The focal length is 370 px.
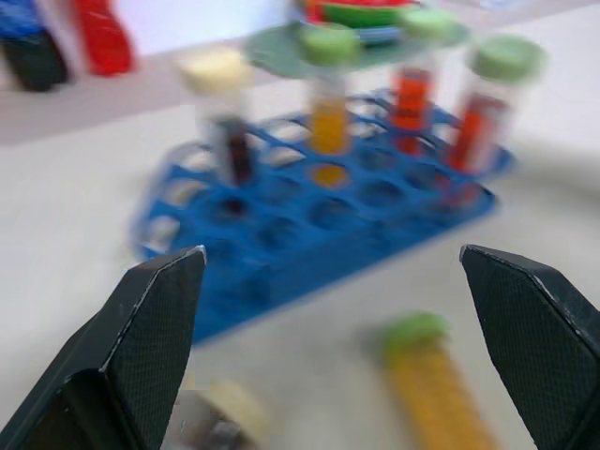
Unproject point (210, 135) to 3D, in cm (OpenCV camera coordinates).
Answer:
(-5.3, -5.4, 22.1)

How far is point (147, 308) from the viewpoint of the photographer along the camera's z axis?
6.8 centimetres

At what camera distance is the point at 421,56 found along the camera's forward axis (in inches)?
9.55

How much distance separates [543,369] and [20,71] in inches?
23.31

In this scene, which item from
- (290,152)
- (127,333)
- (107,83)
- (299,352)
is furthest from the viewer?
(107,83)

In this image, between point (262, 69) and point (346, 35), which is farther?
point (262, 69)

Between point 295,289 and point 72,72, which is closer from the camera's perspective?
point 295,289

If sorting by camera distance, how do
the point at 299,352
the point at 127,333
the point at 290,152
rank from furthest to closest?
the point at 290,152
the point at 299,352
the point at 127,333

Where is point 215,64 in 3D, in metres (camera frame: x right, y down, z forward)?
(-0.045, -0.085, 0.194)

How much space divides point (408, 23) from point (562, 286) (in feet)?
0.722

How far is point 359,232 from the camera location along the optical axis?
0.698 ft

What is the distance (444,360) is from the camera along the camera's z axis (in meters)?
0.182

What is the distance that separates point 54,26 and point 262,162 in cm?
42.0

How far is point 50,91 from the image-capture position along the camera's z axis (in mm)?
479

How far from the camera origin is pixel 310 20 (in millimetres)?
523

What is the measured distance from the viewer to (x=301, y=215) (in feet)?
0.730

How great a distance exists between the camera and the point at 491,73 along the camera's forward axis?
0.195 meters

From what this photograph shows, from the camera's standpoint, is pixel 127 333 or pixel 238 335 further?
pixel 238 335

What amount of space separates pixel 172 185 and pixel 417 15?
0.633 ft

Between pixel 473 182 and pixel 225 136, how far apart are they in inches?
6.28

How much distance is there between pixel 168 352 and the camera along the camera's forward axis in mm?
75

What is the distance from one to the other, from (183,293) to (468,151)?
0.685ft

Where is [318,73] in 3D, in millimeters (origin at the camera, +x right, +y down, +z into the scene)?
(10, -92, 223)
